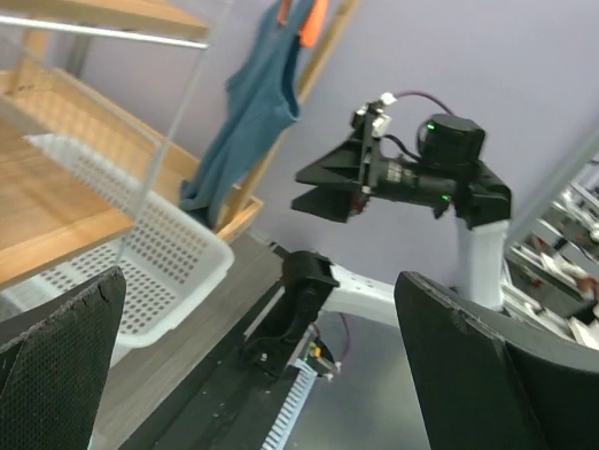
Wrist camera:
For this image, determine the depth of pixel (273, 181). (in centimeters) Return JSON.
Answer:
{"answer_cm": 101.0}
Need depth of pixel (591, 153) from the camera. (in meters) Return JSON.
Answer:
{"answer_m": 0.773}
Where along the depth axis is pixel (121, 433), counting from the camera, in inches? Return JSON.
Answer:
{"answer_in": 18.9}
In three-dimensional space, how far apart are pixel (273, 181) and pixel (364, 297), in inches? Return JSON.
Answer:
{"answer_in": 16.2}
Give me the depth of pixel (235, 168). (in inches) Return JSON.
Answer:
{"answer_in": 29.2}
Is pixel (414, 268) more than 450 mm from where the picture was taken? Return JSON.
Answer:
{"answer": true}
